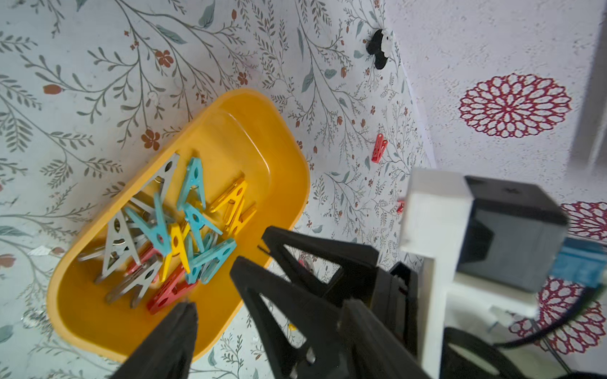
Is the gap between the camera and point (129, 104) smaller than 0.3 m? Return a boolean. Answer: true
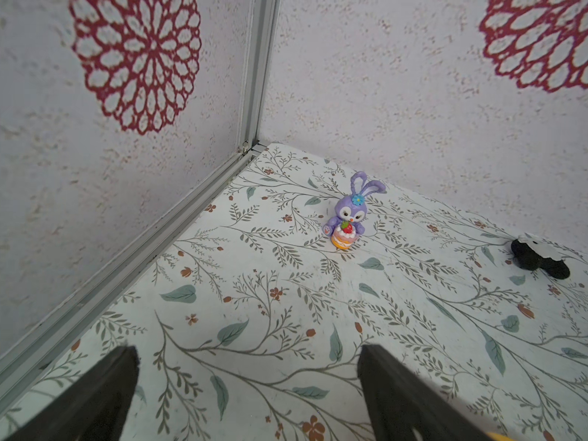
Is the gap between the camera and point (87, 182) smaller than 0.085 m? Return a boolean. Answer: false
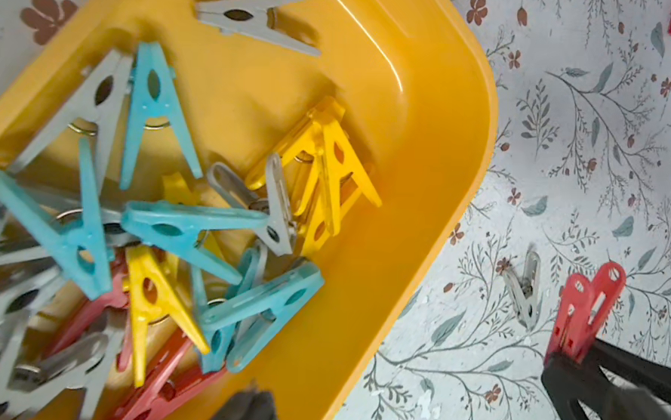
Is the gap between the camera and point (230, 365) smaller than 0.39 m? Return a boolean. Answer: true
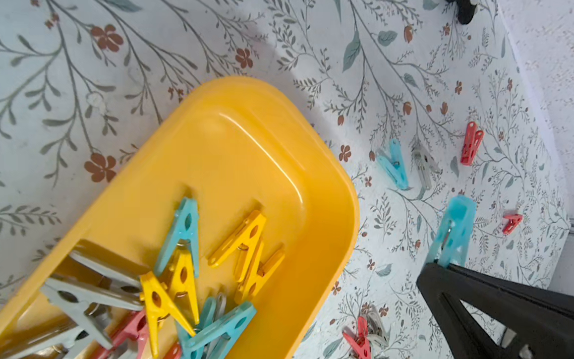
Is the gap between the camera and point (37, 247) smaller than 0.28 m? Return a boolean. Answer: true
